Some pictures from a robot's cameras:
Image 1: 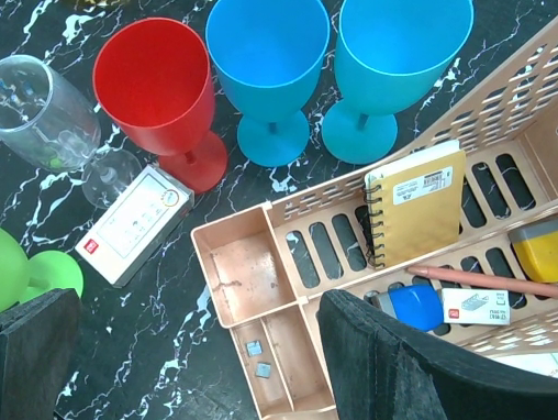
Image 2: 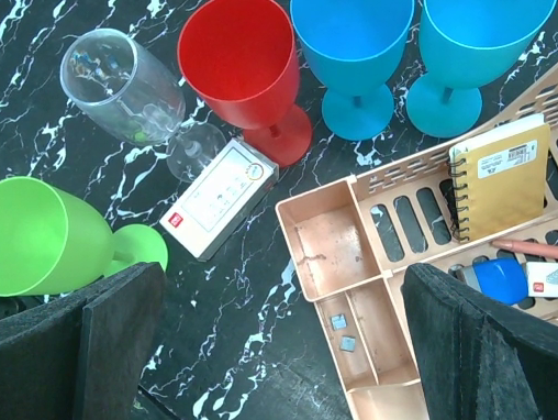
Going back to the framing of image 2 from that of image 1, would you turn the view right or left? Left.
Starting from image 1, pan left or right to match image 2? Left.
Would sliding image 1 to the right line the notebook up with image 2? Yes.
